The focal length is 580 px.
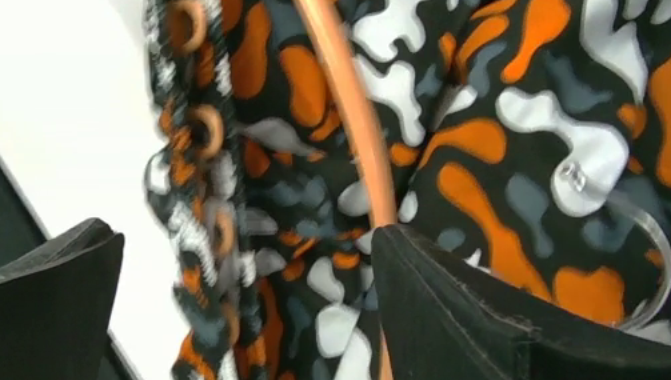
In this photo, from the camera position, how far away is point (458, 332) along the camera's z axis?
0.095m

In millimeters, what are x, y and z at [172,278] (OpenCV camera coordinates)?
(-106, 57, 365)

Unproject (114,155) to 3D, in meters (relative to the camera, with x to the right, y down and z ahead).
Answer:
(-0.156, -0.024, 0.388)

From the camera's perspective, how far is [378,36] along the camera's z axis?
306 mm

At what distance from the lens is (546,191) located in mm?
253

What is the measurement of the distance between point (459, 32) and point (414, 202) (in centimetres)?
8.4

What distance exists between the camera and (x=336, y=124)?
29.9 cm

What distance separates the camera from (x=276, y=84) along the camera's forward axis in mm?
293

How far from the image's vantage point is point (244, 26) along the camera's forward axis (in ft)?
0.941

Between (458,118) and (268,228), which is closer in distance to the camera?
(458,118)

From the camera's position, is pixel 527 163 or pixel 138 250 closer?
pixel 527 163

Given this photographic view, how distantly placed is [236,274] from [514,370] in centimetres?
20.2

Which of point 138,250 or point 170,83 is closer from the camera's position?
point 170,83

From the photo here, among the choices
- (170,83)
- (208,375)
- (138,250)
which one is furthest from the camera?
(138,250)

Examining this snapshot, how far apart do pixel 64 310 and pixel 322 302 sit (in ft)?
0.703

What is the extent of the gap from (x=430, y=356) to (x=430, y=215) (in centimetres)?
16.3

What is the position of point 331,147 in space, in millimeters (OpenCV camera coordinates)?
(-3, -22, 301)

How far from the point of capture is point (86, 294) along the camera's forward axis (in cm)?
11.6

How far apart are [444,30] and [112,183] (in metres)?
0.242

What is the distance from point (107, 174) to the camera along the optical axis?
38.7 centimetres

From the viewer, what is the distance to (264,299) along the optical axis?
0.310 m

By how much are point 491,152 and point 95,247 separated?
0.185 metres

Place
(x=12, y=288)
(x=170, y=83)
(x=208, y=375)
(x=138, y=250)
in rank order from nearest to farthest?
1. (x=12, y=288)
2. (x=170, y=83)
3. (x=208, y=375)
4. (x=138, y=250)
